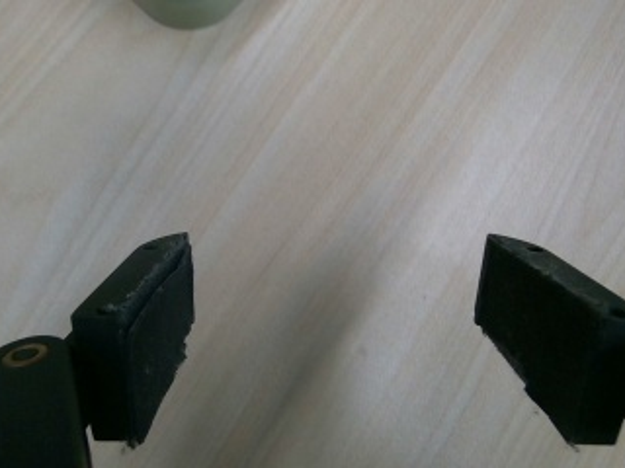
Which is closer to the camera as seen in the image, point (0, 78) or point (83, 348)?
point (83, 348)

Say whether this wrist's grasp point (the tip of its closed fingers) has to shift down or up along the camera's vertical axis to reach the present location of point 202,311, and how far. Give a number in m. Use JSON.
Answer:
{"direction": "down", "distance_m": 0.019}

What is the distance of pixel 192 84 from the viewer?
14.9 centimetres

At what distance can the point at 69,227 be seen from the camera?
0.457 feet

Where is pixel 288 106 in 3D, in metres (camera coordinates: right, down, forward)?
(-0.009, -0.046, 0.153)

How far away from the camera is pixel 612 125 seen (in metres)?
0.169

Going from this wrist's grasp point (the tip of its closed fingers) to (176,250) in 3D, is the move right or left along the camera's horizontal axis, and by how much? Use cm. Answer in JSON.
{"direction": "left", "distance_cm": 3.4}

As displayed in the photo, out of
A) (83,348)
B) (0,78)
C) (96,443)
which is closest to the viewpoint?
(83,348)

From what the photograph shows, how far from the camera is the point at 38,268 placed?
0.137 metres

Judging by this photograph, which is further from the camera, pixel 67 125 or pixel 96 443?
pixel 67 125

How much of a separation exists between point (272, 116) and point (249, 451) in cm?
11.6

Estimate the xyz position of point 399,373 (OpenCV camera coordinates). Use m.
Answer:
(0.030, 0.049, 0.149)

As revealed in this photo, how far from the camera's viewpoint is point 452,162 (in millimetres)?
159

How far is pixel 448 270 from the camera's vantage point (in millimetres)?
155

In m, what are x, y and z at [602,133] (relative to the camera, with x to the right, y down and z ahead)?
(0.113, -0.039, 0.168)

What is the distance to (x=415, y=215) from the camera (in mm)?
155

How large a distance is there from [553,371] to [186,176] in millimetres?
120

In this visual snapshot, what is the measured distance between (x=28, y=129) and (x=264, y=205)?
0.084 metres

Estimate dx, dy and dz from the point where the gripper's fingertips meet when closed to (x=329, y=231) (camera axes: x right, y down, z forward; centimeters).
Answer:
(0.0, -0.9, 3.7)

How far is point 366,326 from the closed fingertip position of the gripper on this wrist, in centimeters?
4.5

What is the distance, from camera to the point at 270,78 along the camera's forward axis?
0.502 ft

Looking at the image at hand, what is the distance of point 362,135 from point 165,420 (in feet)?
0.392

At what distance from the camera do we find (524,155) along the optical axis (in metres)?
0.163

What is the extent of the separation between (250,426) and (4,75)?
0.146 metres

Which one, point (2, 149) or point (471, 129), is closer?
point (2, 149)

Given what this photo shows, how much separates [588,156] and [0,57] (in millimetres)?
218

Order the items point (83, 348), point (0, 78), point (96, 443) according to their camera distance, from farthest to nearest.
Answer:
point (0, 78) → point (96, 443) → point (83, 348)
